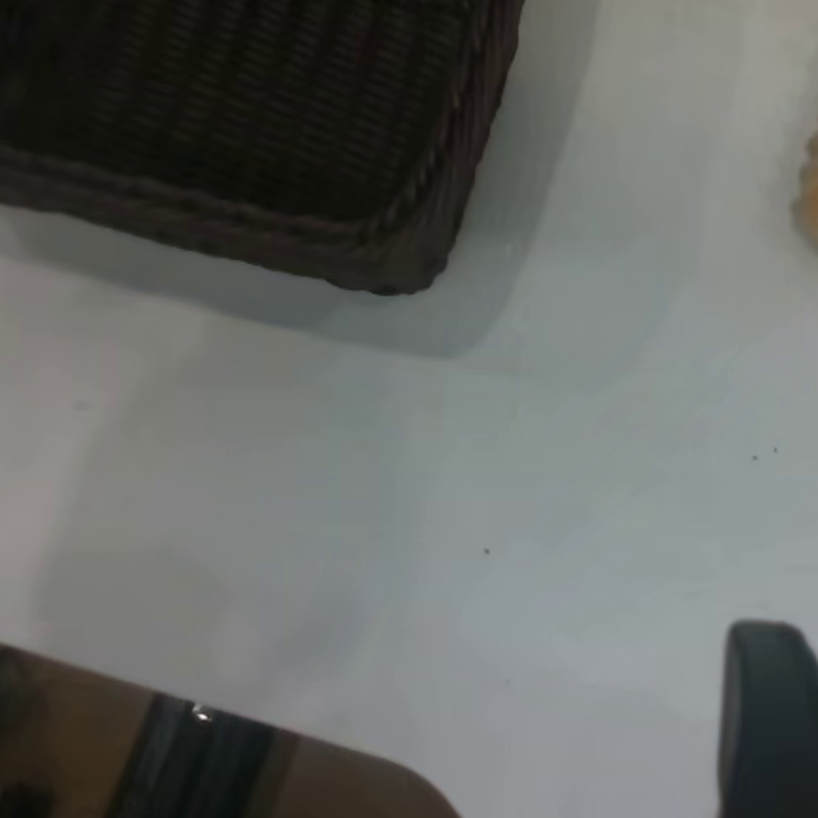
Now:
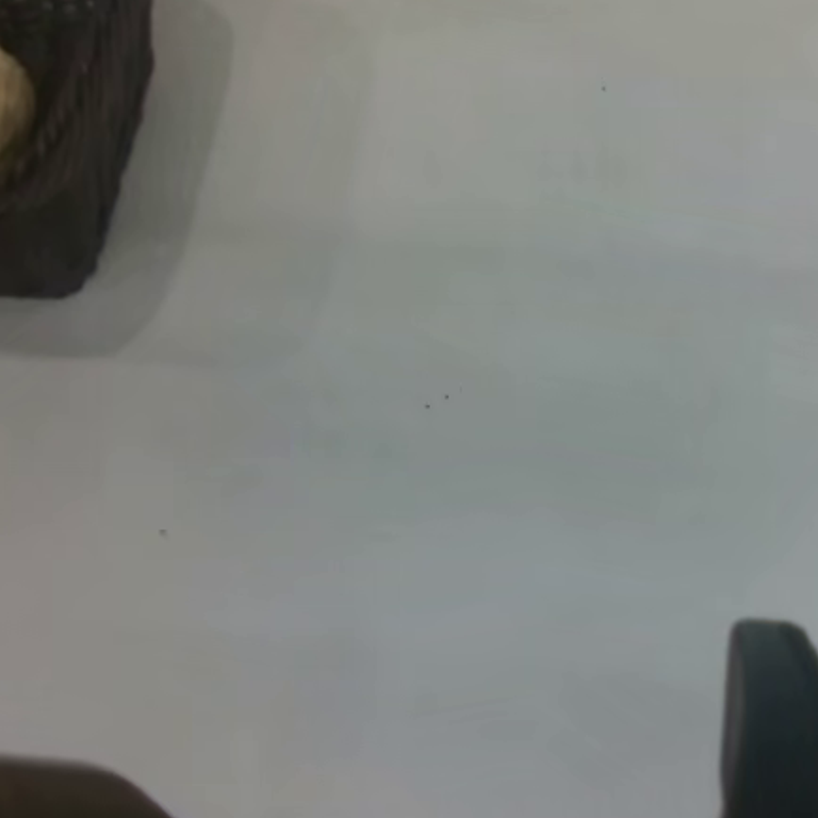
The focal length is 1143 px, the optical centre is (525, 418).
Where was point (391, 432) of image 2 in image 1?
[715, 477]
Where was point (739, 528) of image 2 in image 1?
out of view
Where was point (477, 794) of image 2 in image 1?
out of view
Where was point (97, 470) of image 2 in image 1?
[432, 475]
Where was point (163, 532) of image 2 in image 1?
[487, 547]
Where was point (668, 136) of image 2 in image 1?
out of view
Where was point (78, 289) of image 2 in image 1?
[427, 286]
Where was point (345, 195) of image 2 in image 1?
[697, 203]
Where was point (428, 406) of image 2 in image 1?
[757, 454]
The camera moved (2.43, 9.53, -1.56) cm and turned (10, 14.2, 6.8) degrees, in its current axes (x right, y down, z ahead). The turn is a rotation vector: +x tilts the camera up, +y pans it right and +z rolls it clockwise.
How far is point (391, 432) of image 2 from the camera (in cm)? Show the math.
Match in image 1: (715, 477)
Lens distortion: small
With the camera's turn undone = (715, 477) rotated by (-10, -14.2, -6.8) degrees = (449, 673)
Parallax in y = 673 − 432 = 241 px
Pixels from centre = 673 − 418 = 255 px
Depth = (focal length × move down − pixels from centre × move ahead) ÷ parallax = (1143 × 9.53 − 255 × (-1.56)) ÷ 241 = (10892.79 − (-397.8)) ÷ 241 = 11290.59 ÷ 241 = 46.8 cm
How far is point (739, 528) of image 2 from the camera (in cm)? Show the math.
Match in image 1: out of view, so can't triangulate
Estimated depth ≈ 45.1 cm
